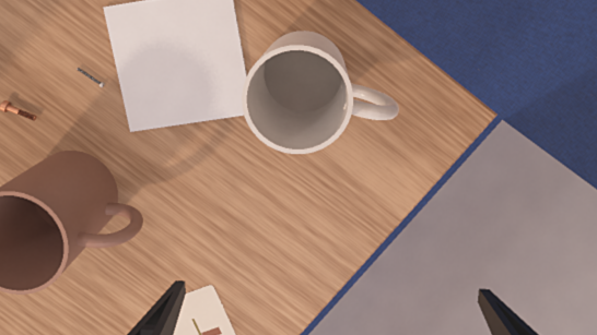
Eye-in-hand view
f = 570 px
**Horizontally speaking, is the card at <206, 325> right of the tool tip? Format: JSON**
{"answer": false}

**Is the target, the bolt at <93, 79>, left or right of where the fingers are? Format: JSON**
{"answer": "left"}

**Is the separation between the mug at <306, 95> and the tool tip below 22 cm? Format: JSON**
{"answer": false}

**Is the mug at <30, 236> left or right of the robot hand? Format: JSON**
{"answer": "left"}

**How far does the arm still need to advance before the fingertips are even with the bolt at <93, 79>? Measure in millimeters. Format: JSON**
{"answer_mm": 313}

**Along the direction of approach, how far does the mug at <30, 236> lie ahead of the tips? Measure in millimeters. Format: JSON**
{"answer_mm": 281}

